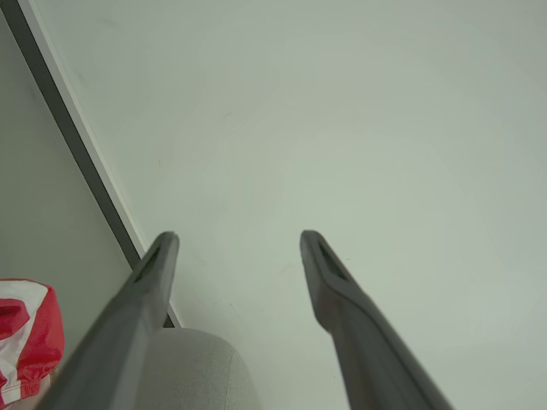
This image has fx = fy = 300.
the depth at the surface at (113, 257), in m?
Maybe 0.764 m.
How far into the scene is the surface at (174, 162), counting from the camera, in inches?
26.2 in from the camera.
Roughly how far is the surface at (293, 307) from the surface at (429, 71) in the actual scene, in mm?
Looks like 670 mm.
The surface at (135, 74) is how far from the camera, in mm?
The camera is 570 mm from the surface at (135, 74).
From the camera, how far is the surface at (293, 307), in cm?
Its depth is about 90.7 cm.
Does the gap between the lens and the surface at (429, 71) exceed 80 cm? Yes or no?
No
